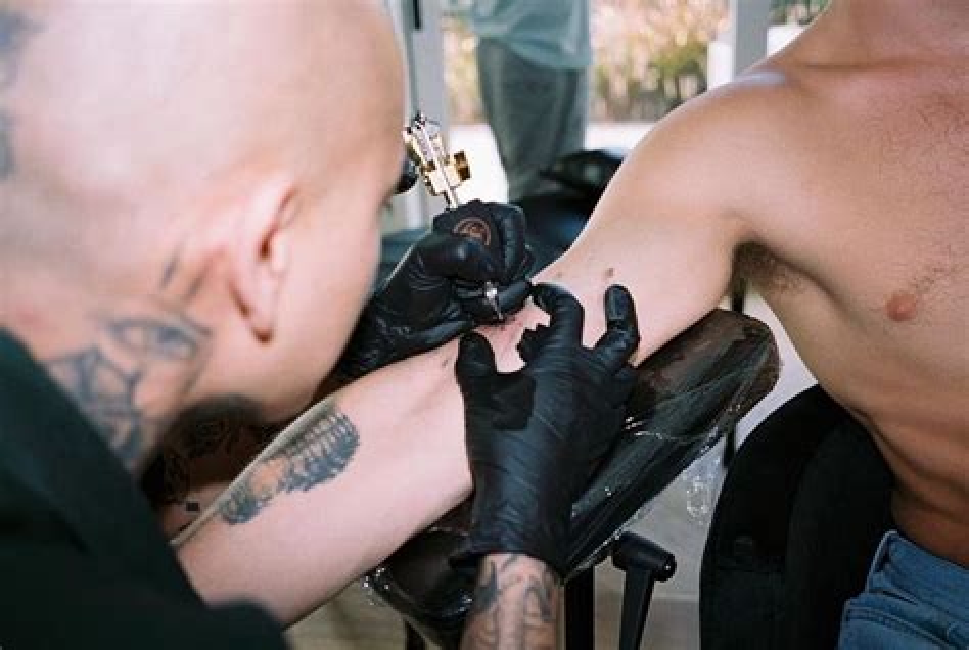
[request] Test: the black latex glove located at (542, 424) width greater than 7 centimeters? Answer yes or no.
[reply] yes
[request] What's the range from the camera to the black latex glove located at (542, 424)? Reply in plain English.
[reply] Roughly 101.9 centimeters.
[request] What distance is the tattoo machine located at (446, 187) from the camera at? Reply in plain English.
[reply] That's 110.7 centimeters.
